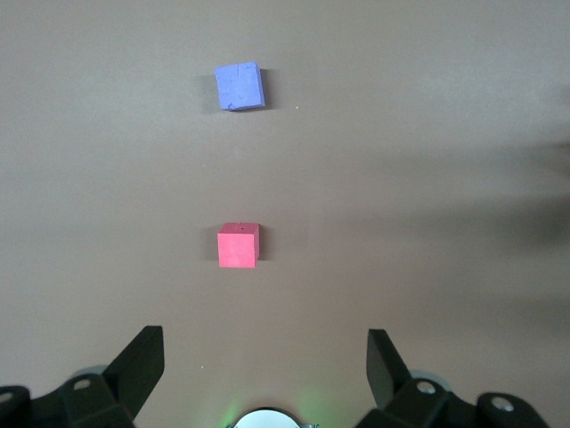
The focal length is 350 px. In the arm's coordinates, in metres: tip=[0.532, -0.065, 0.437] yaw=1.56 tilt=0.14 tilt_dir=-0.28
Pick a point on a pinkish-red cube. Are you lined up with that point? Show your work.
Pinkish-red cube: at (238, 238)
Spot straight below the gripper: (291, 197)
Error right in the picture ≈ -0.085 m
Error up in the picture ≈ -0.058 m
Picture right, in the arm's axes = (cos(yaw), sin(yaw)) = (cos(1.56), sin(1.56)) = (0.011, 1.000)
Picture up, in the arm's axes = (-sin(yaw), cos(yaw)) = (-1.000, 0.011)
Move = error right × picture right + error up × picture up = -0.085 × (0.011, 1.000) + (-0.058) × (-1.000, 0.011) = (0.057, -0.086) m
Target = tip + move = (0.532, -0.065) + (0.057, -0.086) = (0.589, -0.151) m
Length of the move = √(0.057² + (-0.086)²) = 0.103 m
Lined up (within 0.02 m)? 0.103 ≥ 0.02, so no
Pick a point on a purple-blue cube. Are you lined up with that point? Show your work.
Purple-blue cube: at (240, 88)
Spot straight below the gripper: (291, 197)
Error right in the picture ≈ -0.069 m
Error up in the picture ≈ 0.169 m
Picture right, in the arm's axes = (cos(yaw), sin(yaw)) = (cos(1.56), sin(1.56)) = (0.011, 1.000)
Picture up, in the arm's axes = (-sin(yaw), cos(yaw)) = (-1.000, 0.011)
Move = error right × picture right + error up × picture up = -0.069 × (0.011, 1.000) + 0.169 × (-1.000, 0.011) = (-0.170, -0.067) m
Target = tip + move = (0.532, -0.065) + (-0.170, -0.067) = (0.362, -0.132) m
Length of the move = √((-0.170)² + (-0.067)²) = 0.183 m
Lined up (within 0.02 m)? 0.183 ≥ 0.02, so no
